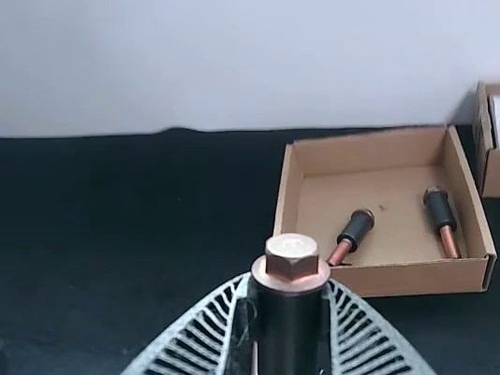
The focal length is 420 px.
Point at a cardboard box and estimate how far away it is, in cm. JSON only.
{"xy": [379, 172], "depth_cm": 41.4}
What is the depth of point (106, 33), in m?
0.467
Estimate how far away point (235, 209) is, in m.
0.418
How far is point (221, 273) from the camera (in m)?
0.369
